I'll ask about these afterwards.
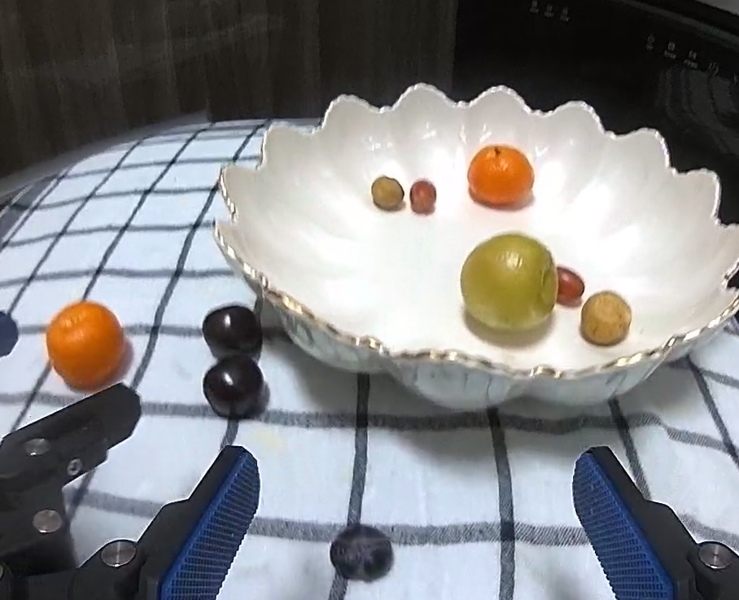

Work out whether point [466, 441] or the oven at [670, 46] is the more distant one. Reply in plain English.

The oven at [670, 46] is further away.

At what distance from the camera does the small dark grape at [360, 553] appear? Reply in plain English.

15.8 cm, roughly.

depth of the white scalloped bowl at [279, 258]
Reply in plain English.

26.3 cm, roughly.

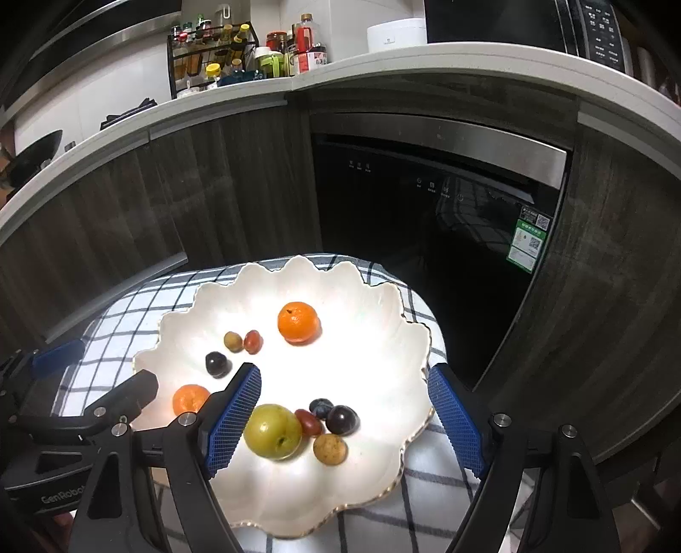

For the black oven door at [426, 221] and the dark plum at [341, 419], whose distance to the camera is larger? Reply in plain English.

The black oven door is the more distant one.

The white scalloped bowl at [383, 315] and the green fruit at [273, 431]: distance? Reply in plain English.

About 14.5 cm, straight-line.

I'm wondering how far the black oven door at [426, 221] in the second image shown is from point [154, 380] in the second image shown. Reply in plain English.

My estimate is 44.1 cm.

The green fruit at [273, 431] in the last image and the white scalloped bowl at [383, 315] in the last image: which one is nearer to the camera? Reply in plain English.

Going with the green fruit.

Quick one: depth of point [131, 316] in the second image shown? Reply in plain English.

Maybe 34.1 cm.

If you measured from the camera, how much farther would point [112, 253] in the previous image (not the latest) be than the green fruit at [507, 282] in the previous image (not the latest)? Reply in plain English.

Depth difference is 10.0 cm.

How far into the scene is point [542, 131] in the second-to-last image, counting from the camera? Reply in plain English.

It's 34.4 cm away.

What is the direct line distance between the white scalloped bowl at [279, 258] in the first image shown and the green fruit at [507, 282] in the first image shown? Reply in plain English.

It comes to 11.9 cm.

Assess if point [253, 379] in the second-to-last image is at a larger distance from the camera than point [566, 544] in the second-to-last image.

Yes.

